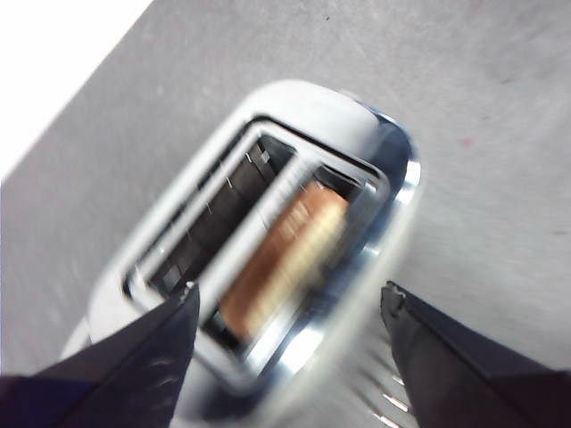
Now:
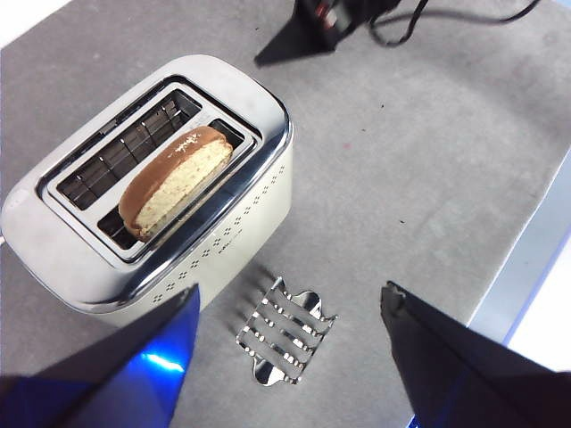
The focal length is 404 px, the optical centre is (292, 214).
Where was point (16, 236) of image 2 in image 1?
hidden
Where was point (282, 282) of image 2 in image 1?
hidden
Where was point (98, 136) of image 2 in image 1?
[182, 210]
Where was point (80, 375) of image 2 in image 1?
on the gripper
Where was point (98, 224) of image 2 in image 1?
[202, 327]
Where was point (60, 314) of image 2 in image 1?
hidden
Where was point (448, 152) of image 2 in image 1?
out of view
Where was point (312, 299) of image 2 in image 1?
hidden
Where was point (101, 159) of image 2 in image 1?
[189, 237]
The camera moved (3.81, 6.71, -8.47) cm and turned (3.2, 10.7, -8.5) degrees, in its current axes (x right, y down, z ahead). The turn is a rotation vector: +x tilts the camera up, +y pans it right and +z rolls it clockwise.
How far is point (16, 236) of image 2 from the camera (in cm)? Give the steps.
Same point in image 1: hidden, so can't triangulate
Depth by eye: about 32.4 cm
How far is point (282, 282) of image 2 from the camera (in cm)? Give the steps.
Same point in image 1: hidden, so can't triangulate
Depth by eye: about 49.2 cm
